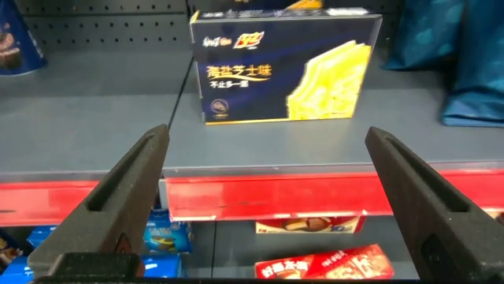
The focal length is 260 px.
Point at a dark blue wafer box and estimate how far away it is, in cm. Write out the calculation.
Pixel: (287, 67)
Endpoints: (196, 66), (370, 58)
Size in pixels = √((370 - 196)² + (66 - 58)²) = 174 px
Physical size ≈ 16.4 cm
Depth = focal length × physical size / size in pixels = 260 × 16.4 / 174 = 24.5 cm
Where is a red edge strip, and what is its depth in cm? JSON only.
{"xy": [276, 193], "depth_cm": 23.4}
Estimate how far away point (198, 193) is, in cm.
23.1
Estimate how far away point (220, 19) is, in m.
0.22
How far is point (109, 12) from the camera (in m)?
0.44
